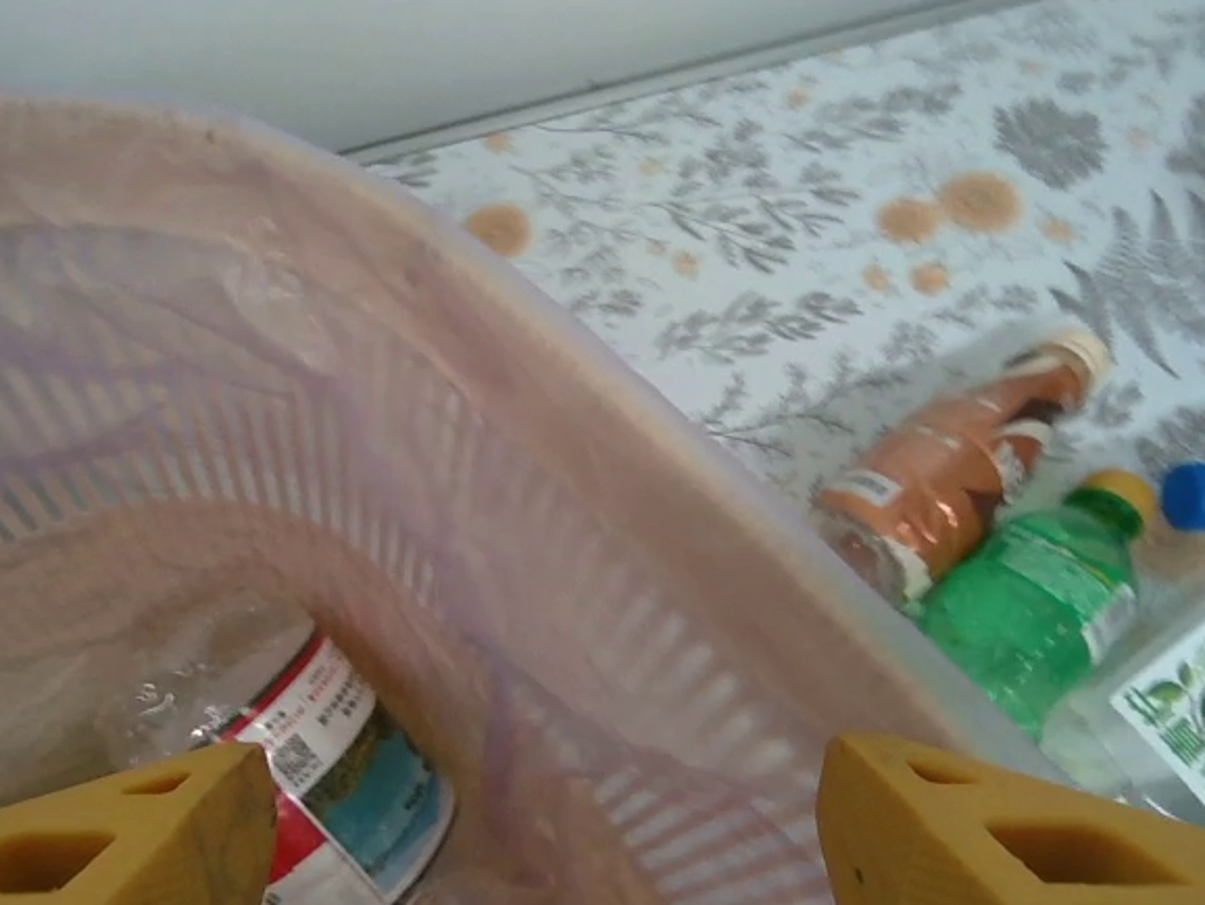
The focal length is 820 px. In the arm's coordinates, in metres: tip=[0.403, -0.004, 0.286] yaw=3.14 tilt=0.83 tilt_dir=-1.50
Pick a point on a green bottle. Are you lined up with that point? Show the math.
Green bottle: at (1035, 607)
Spot straight below the gripper: (605, 798)
Error right in the picture ≈ 0.166 m
Error up in the picture ≈ 0.063 m
Picture right, in the arm's axes = (cos(yaw), sin(yaw)) = (cos(3.14), sin(3.14)) = (-1.000, 0.002)
Picture up, in the arm's axes = (-sin(yaw), cos(yaw)) = (-0.002, -1.000)
Move = error right * picture right + error up * picture up = 0.166 * (-1.000, 0.002) + 0.063 * (-0.002, -1.000) = (-0.166, -0.063) m
Goal = tip + move = (0.403, -0.004) + (-0.166, -0.063) = (0.237, -0.067) m
Length of the move = sqrt((-0.166)^2 + (-0.063)^2) = 0.178 m
Lined up (within 0.02 m)? 0.178 >= 0.02, so no
